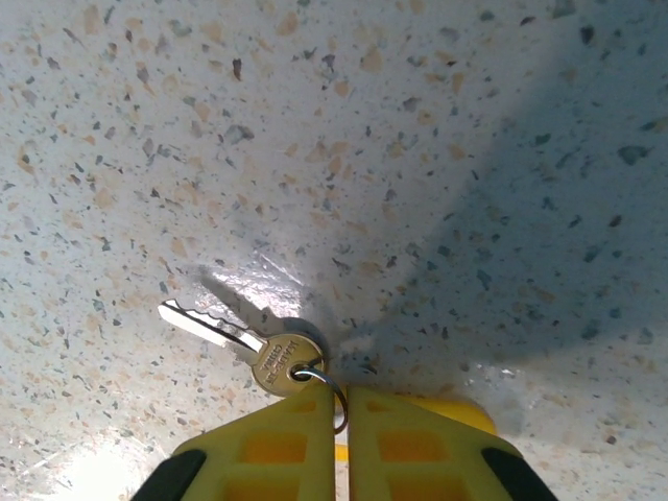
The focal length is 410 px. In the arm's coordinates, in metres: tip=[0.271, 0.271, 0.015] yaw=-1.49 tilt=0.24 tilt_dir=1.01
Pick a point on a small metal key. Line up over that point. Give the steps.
Small metal key: pixel (272, 357)
Spot straight below the gripper: (345, 393)
Gap right in the picture ≈ -0.016 m
Gap up in the picture ≈ 0.009 m
Picture right, in the arm's axes = (cos(yaw), sin(yaw)) = (cos(-1.49), sin(-1.49)) = (0.081, -0.997)
Picture up, in the arm's axes = (-sin(yaw), cos(yaw)) = (0.997, 0.081)
Move = gap right × picture right + gap up × picture up = -0.016 × (0.081, -0.997) + 0.009 × (0.997, 0.081) = (0.008, 0.017) m
Goal = tip + move = (0.271, 0.271) + (0.008, 0.017) = (0.279, 0.288) m
Length of the move = √(0.008² + 0.017²) = 0.019 m
Lined up before moving (within 0.02 m)? 0.019 < 0.02, so yes
